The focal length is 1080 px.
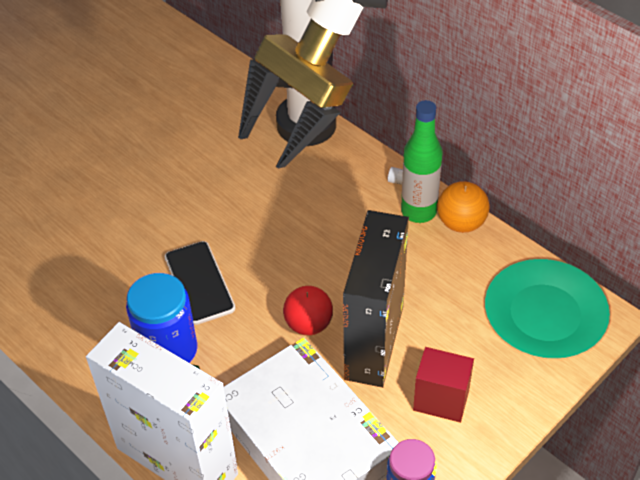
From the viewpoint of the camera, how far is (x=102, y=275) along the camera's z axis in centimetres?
171.4

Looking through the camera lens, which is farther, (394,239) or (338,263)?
(338,263)

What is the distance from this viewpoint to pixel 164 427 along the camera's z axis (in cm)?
134.1

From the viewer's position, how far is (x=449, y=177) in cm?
214.9

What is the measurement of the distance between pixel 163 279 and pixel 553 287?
1.970ft

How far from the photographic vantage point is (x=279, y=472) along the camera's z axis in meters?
1.419

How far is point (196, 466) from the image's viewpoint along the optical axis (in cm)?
136.9

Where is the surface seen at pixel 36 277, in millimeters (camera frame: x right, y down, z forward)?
(-450, 60, 1715)

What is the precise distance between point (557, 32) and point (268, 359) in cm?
69.3

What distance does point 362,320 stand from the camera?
1.452 metres

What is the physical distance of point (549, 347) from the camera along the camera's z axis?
159.4 centimetres

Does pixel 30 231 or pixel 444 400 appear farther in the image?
pixel 30 231

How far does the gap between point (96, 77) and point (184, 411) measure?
3.042 feet

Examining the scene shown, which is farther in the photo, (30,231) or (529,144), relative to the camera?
(529,144)

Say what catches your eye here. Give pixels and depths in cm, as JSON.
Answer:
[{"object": "plate", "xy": [547, 308], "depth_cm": 164.7}, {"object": "bottle", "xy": [422, 167], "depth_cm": 166.6}]

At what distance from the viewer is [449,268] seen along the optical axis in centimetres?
170.7

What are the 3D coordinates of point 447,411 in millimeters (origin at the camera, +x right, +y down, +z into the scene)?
(179, 241, 1516)

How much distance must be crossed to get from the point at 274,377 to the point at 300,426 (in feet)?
0.285
